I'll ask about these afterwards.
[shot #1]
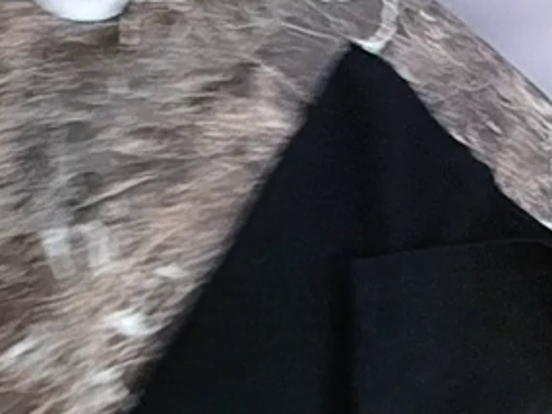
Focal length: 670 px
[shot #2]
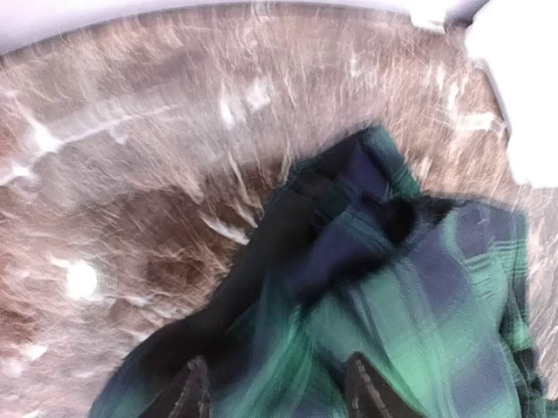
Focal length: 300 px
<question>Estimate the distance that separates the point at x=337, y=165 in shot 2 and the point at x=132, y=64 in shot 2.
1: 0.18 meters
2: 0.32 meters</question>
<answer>1</answer>
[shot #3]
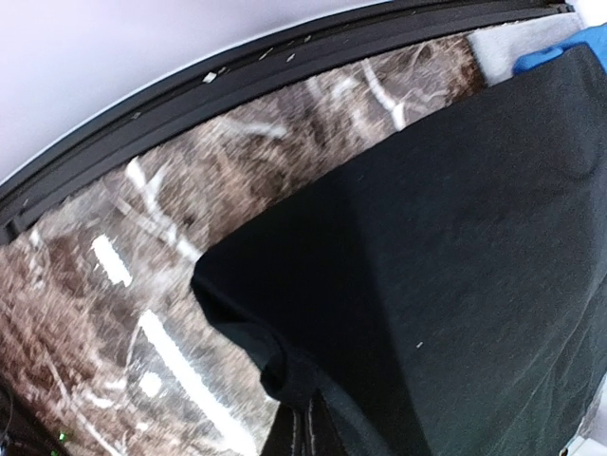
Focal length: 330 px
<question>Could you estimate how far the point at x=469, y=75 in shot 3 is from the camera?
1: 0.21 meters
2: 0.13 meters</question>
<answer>1</answer>
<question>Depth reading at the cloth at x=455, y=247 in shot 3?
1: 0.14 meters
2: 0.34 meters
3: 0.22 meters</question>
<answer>3</answer>
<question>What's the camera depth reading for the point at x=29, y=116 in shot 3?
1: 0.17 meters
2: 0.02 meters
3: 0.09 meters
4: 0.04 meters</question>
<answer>1</answer>
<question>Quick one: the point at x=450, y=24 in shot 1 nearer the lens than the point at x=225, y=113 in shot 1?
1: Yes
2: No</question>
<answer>2</answer>
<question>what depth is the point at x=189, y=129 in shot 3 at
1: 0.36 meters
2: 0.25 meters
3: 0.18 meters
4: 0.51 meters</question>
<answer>3</answer>
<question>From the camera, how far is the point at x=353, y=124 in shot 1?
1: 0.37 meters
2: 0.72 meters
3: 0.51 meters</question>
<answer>1</answer>
